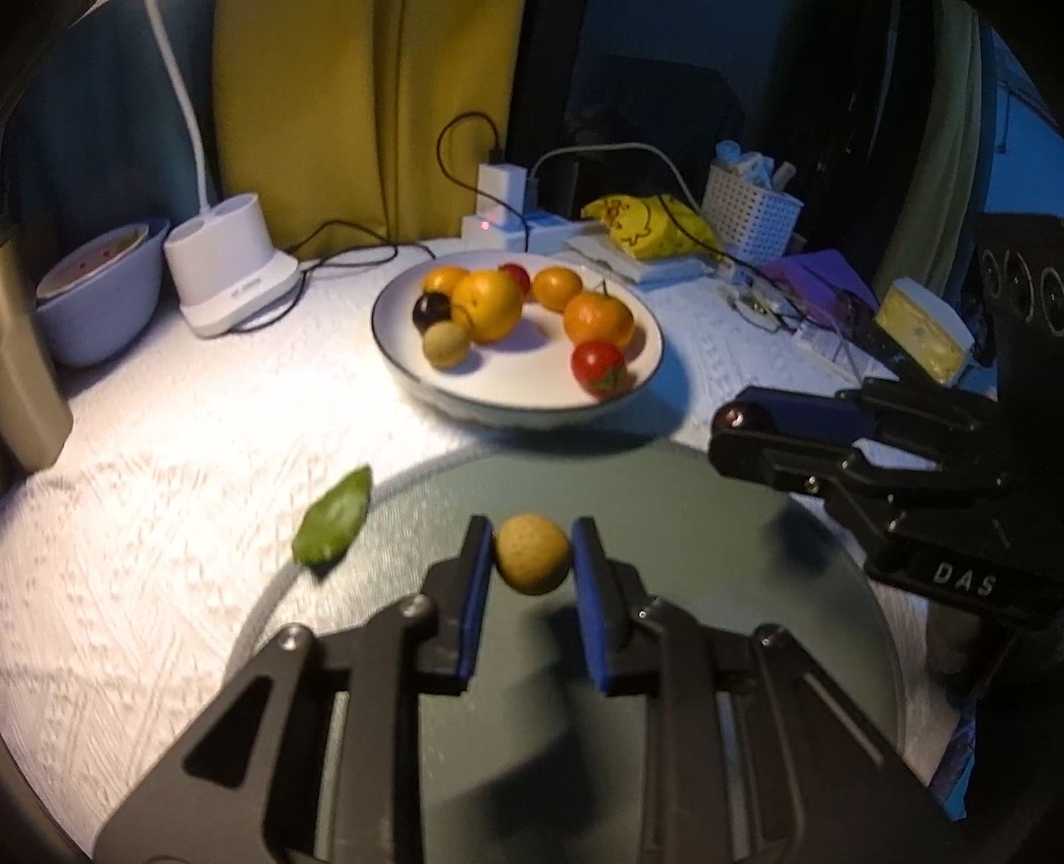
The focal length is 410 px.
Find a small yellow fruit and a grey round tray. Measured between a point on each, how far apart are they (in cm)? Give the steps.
Small yellow fruit: at (533, 556), depth ≈ 10.8 cm
Grey round tray: at (530, 763), depth ≈ 10.2 cm
Gap across the image ≈ 7.6 cm
Depth gap = 10.8 − 10.2 = 0.6 cm
Distance = √(gap across the image² + depth gap²) = √(7.6² + 0.6²) = 7.6 cm
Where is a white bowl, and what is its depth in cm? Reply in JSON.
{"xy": [519, 382], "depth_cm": 22.7}
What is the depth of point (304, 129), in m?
0.225
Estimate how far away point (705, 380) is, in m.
0.263
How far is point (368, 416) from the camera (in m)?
0.201
